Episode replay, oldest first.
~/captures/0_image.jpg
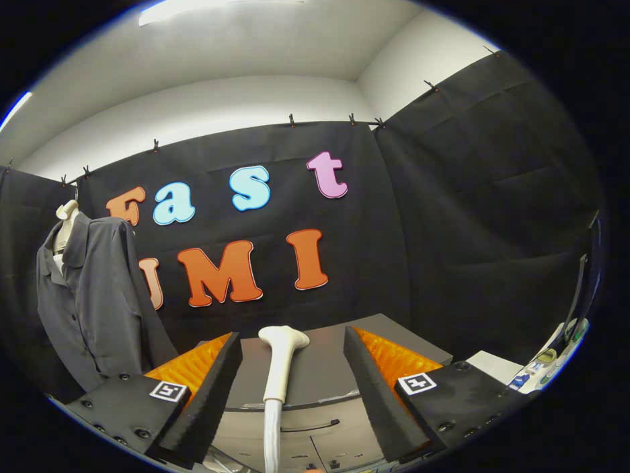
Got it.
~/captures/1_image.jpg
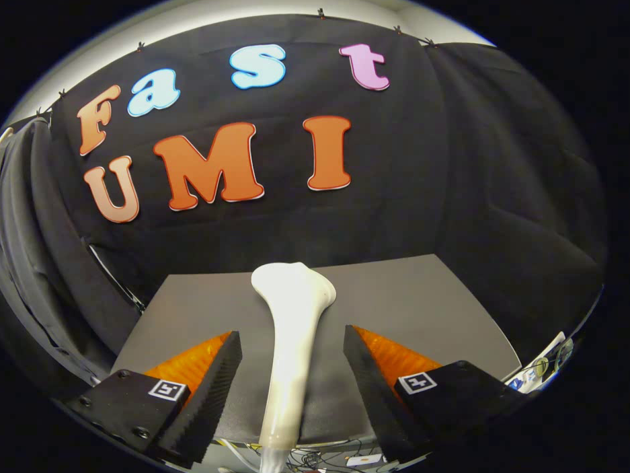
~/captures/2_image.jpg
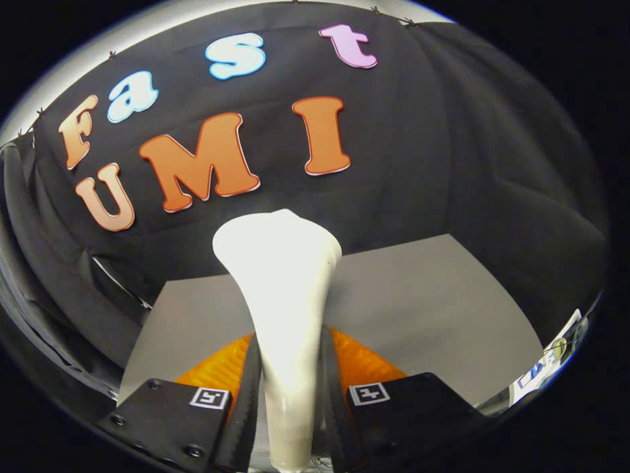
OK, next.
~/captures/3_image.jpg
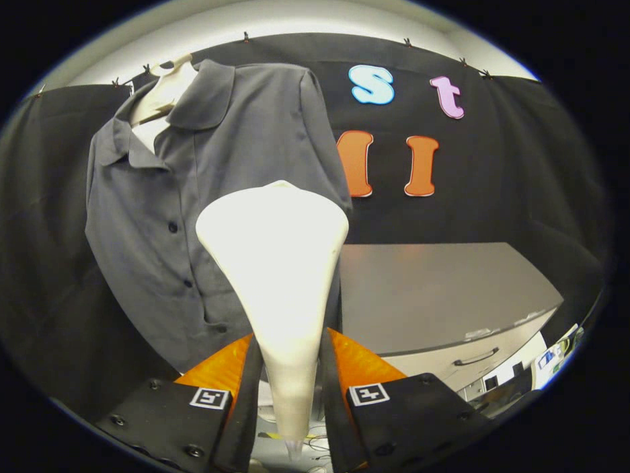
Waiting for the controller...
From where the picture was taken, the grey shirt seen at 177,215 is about 24.8 cm away.
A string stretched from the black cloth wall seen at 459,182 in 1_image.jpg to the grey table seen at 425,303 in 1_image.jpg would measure 79.6 cm.
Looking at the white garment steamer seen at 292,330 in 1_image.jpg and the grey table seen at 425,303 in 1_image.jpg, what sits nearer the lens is the white garment steamer.
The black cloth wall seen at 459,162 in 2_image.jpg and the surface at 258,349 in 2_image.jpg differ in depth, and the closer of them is the surface at 258,349 in 2_image.jpg.
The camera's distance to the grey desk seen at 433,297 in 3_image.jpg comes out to 33.1 cm.
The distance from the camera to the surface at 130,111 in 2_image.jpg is 43.2 cm.
